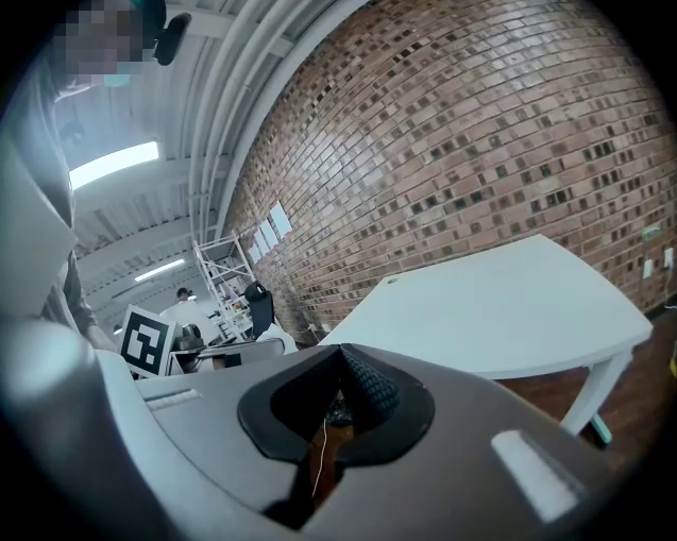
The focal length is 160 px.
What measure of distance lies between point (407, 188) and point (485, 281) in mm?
519

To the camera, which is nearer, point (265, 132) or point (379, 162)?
point (379, 162)

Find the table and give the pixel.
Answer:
[507,307]

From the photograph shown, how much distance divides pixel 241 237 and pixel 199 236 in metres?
1.86

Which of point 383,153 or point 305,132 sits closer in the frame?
point 383,153

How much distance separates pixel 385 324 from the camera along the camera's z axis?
0.47 m

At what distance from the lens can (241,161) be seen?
1.46 m

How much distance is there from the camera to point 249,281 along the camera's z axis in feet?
7.83

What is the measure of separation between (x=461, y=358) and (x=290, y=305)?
6.006ft

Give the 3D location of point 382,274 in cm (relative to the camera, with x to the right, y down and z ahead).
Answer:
(25.9, 2.6, 93.7)

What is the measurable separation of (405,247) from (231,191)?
2.38m

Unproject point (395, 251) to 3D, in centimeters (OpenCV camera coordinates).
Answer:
(30.7, -10.2, 82.8)

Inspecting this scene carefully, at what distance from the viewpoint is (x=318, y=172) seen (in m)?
0.94

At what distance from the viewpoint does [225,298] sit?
7.403 ft

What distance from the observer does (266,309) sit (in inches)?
51.44

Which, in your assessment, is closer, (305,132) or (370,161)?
(370,161)

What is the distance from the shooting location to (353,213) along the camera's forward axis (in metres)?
0.90

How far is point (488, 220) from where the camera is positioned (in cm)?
50.2
